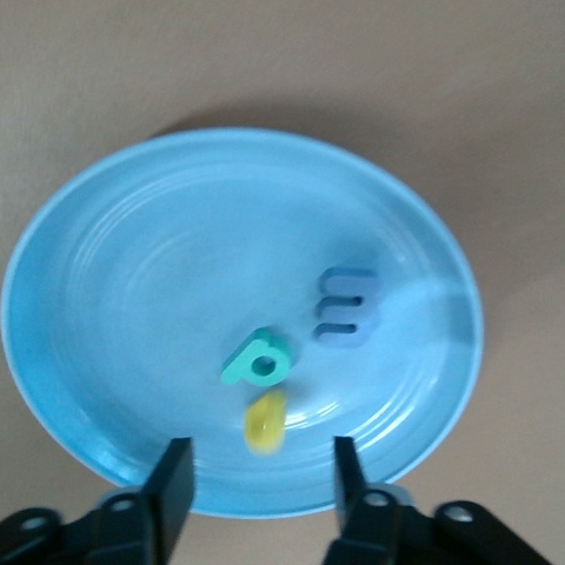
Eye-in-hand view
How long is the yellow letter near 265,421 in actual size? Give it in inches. 1.2 inches
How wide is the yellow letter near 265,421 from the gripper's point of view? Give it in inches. 0.8 inches
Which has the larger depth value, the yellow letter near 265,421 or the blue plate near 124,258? The yellow letter
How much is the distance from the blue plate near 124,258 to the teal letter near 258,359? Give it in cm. 7.4 centimetres
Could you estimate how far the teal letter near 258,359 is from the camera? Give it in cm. 21.0 centimetres
